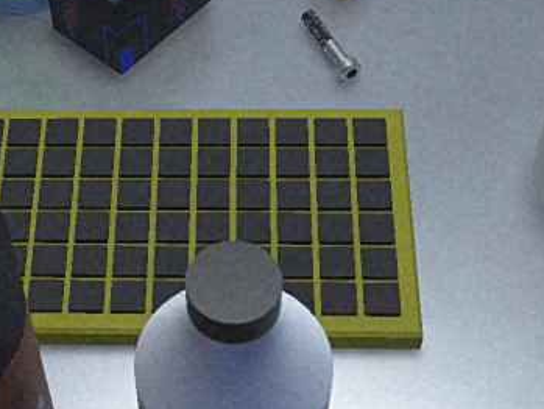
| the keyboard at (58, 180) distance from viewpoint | 62 cm |
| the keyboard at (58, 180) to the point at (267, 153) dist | 10 cm |
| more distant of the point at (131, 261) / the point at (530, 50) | the point at (530, 50) |
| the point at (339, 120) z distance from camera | 64 cm |
